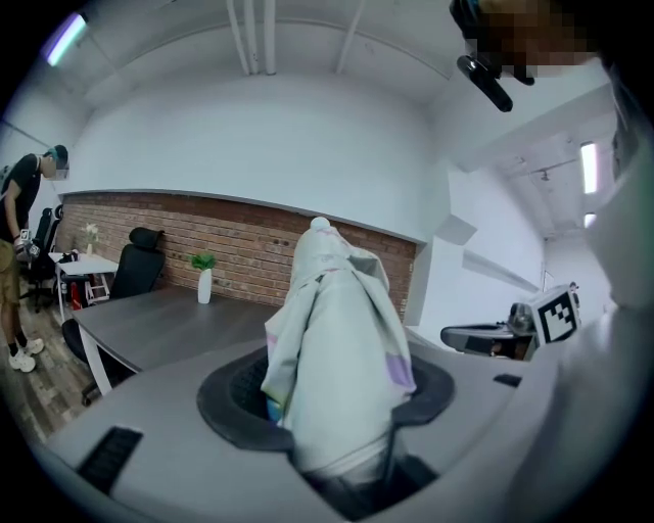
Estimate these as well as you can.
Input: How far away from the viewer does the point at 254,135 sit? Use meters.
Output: Looks like 0.871 m.
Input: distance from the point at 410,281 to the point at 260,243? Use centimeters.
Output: It comes to 124.8 cm.
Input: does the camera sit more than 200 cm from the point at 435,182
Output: nope
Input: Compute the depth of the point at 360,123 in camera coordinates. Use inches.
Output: Looks like 40.2 in.
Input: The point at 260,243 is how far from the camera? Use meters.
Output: The depth is 1.018 m.
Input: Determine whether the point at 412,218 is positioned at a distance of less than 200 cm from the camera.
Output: yep
